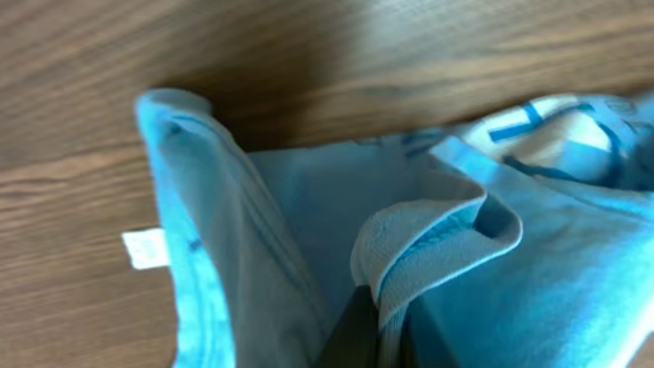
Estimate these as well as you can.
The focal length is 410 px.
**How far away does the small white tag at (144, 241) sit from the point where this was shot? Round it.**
Roughly 10 inches.

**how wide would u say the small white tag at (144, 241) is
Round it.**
Roughly 1 inch.

